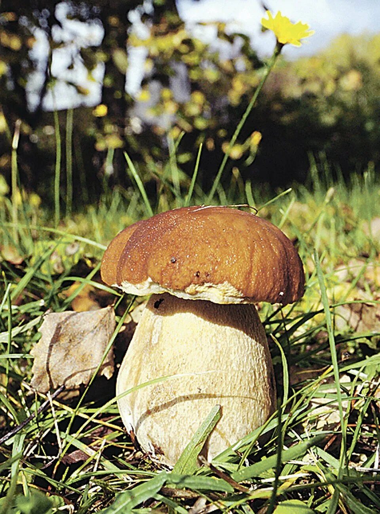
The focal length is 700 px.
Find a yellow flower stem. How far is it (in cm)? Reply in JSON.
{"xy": [244, 118], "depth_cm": 46.4}
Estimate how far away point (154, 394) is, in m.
0.389
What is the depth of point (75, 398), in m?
0.427
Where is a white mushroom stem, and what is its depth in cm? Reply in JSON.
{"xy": [207, 380], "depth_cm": 38.7}
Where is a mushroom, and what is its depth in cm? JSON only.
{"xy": [200, 323], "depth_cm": 39.5}
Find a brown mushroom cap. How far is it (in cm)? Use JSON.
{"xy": [206, 257], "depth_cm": 35.8}
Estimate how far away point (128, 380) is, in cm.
40.2
